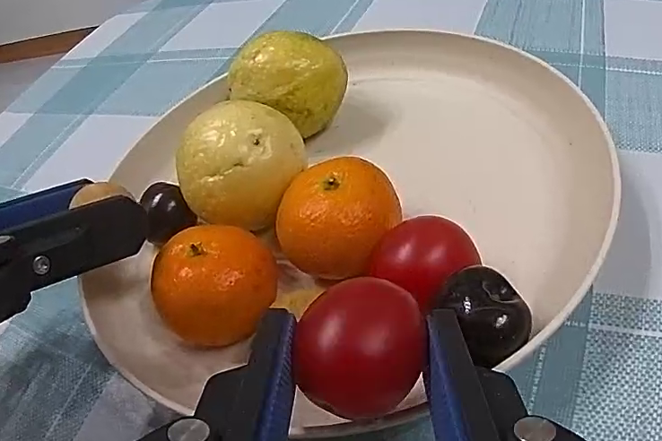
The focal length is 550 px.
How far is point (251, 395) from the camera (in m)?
0.090
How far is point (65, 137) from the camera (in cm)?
31.6
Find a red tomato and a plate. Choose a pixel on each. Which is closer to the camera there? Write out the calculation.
Red tomato: at (359, 341), depth ≈ 10.9 cm
Plate: at (478, 135), depth ≈ 22.1 cm
Comparison: 10.9 < 22.1
Closer to the camera: red tomato
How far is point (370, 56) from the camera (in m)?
0.261
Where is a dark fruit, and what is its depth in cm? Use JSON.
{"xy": [493, 317], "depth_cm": 12.6}
